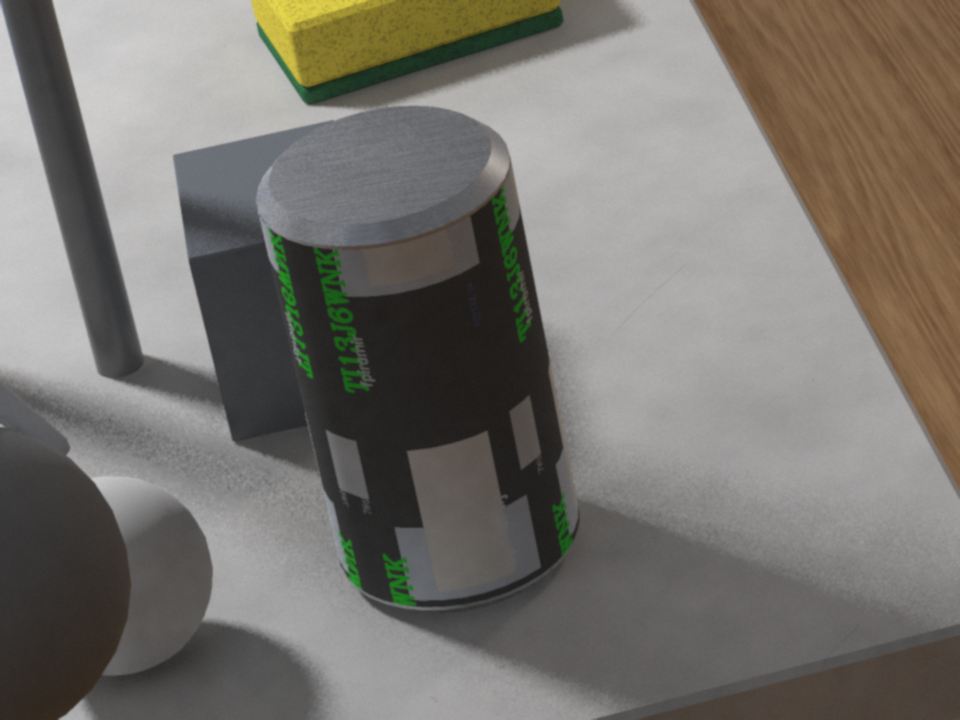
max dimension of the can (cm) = 13
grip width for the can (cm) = 6
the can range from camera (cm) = 108
